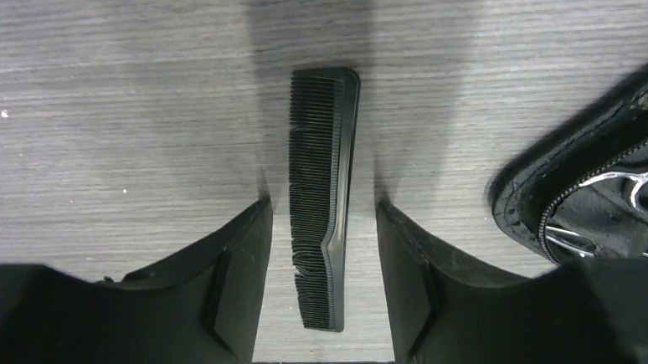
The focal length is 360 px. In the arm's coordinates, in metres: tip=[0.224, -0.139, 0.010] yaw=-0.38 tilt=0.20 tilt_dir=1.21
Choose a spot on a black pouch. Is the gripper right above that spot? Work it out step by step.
Black pouch: pixel (587, 197)
Spot straight below the gripper: (322, 209)
Offset right in the image ≈ 0.100 m
Offset up in the image ≈ 0.015 m
Image right, in the arm's axes = (cos(yaw), sin(yaw)) = (cos(-0.38), sin(-0.38)) = (0.929, -0.371)
Image up, in the arm's axes = (-sin(yaw), cos(yaw)) = (0.371, 0.929)
Move = offset right * image right + offset up * image up = 0.100 * (0.929, -0.371) + 0.015 * (0.371, 0.929) = (0.098, -0.023) m
Target = tip + move = (0.224, -0.139) + (0.098, -0.023) = (0.322, -0.162) m
Length of the move = sqrt(0.098^2 + (-0.023)^2) = 0.101 m
Lined up (within 0.02 m)? 0.101 >= 0.02, so no
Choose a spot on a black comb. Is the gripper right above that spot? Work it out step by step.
Black comb: pixel (323, 88)
Spot straight below the gripper: (322, 209)
Offset right in the image ≈ 0.000 m
Offset up in the image ≈ 0.056 m
Image right, in the arm's axes = (cos(yaw), sin(yaw)) = (cos(-0.38), sin(-0.38)) = (0.929, -0.371)
Image up, in the arm's axes = (-sin(yaw), cos(yaw)) = (0.371, 0.929)
Move = offset right * image right + offset up * image up = 0.000 * (0.929, -0.371) + 0.056 * (0.371, 0.929) = (0.021, 0.052) m
Target = tip + move = (0.224, -0.139) + (0.021, 0.052) = (0.245, -0.087) m
Length of the move = sqrt(0.021^2 + 0.052^2) = 0.056 m
Lined up (within 0.02 m)? 0.056 >= 0.02, so no
